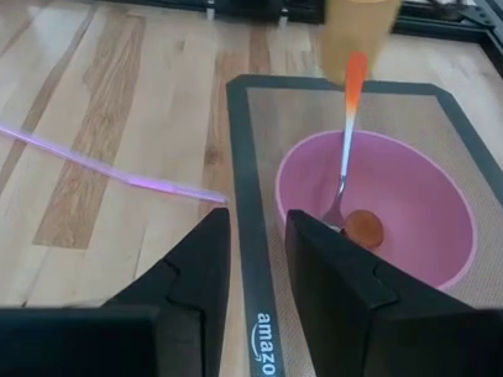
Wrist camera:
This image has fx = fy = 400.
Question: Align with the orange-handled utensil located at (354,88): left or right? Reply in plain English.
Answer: The orange-handled utensil located at (354,88)? right.

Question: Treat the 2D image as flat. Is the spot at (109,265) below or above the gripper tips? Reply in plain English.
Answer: The spot at (109,265) appears below the gripper tips in the 2D image.

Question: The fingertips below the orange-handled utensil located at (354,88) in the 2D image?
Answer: Yes.

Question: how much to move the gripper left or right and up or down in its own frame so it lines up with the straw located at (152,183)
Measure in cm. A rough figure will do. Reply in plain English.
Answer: Shift 8 cm to the left and 10 cm down.

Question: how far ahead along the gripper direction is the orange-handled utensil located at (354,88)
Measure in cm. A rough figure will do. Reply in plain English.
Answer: 25 cm or so.

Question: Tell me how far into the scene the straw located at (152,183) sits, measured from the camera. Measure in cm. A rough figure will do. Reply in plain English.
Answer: Its depth is about 38 cm.

